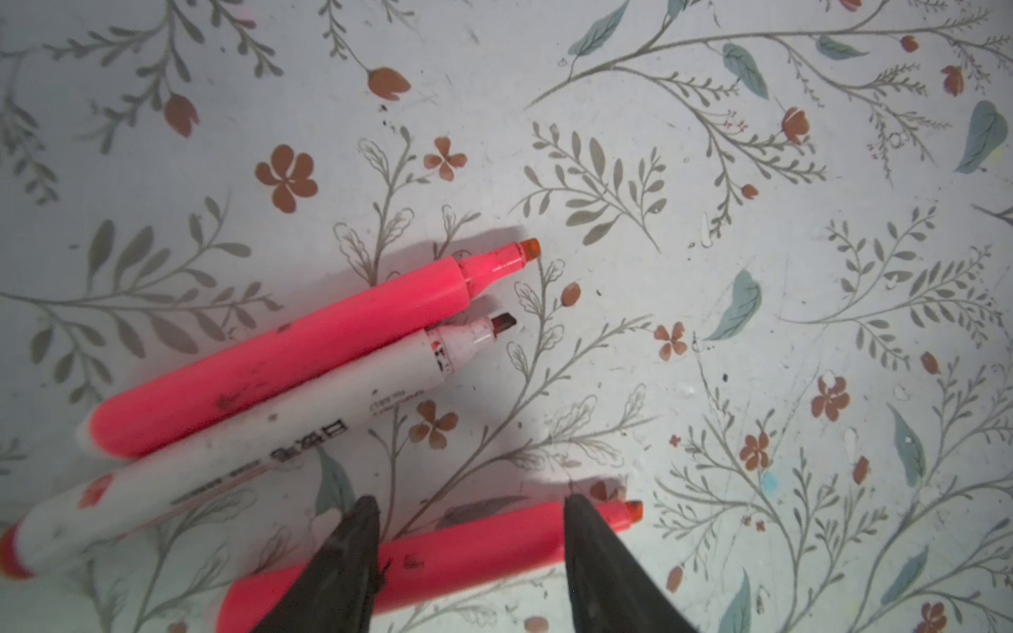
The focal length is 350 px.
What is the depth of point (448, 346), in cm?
9.4
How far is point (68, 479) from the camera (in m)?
0.093
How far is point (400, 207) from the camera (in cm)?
10.7
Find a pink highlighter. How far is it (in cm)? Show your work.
Pixel: (206, 392)
Edge pixels: (298, 319), (321, 373)
Span in the image = √((321 - 298)² + (373 - 319)²) = 59 px
Real span ≈ 1.4 cm
Depth = focal length · real span / span in the image = 350 · 1.4 / 59 = 8.3 cm
